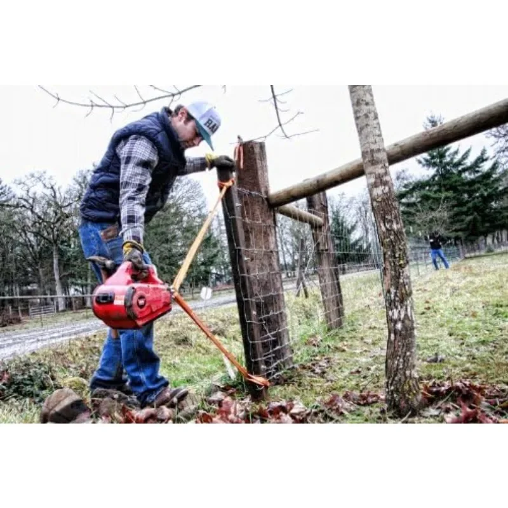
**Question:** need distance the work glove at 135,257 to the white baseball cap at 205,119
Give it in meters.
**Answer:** 0.9m

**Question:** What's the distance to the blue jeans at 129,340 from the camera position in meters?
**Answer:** 2.9m

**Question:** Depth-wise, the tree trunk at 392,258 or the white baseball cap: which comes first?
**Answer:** The tree trunk

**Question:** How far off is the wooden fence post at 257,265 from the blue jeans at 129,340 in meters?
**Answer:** 0.8m

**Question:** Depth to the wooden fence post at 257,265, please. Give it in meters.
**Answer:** 3.2m

